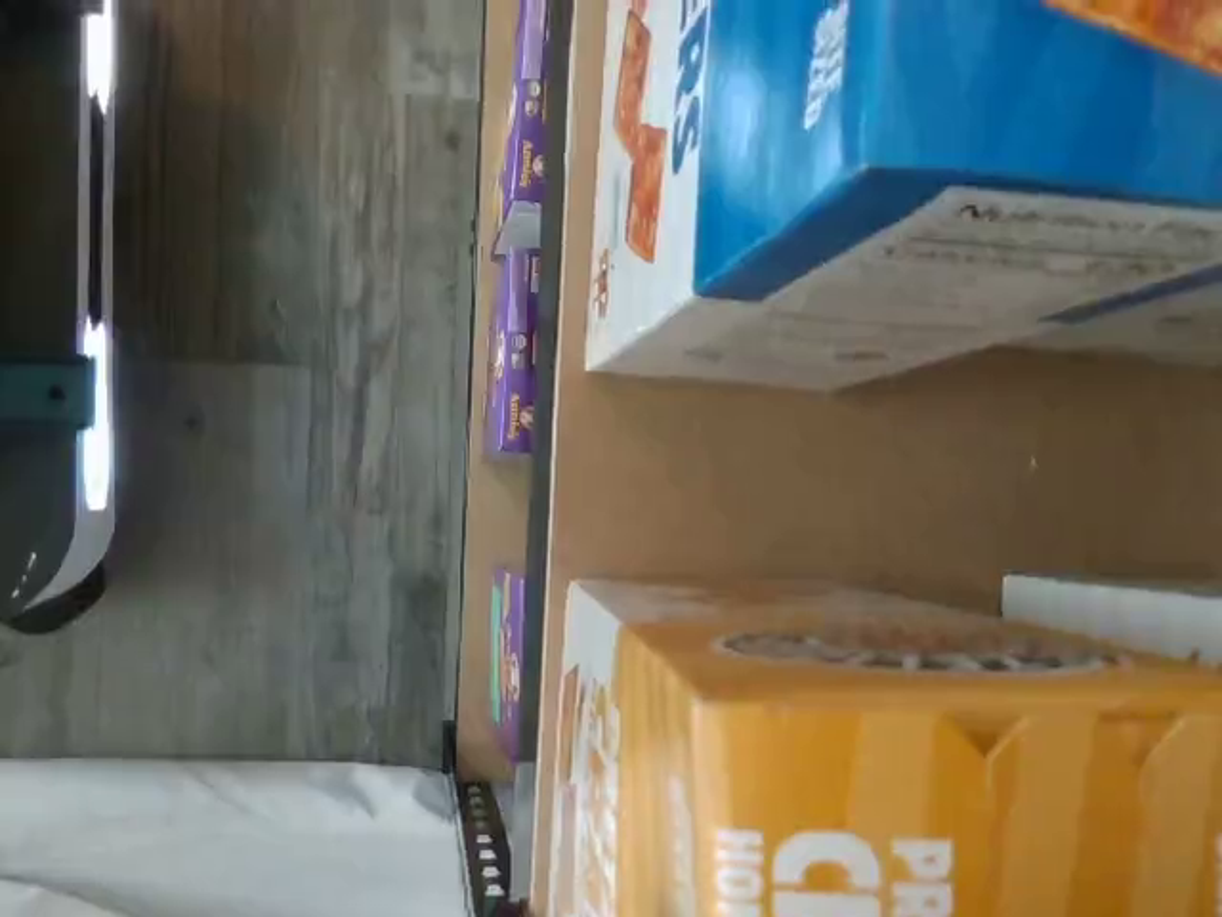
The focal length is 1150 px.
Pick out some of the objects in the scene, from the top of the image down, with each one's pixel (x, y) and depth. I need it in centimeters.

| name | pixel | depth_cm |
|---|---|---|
| purple box | [522, 184] | 78.2 |
| blue cracker box | [800, 193] | 14.1 |
| purple box | [512, 384] | 77.9 |
| purple box | [508, 589] | 85.2 |
| white box | [1171, 621] | 26.9 |

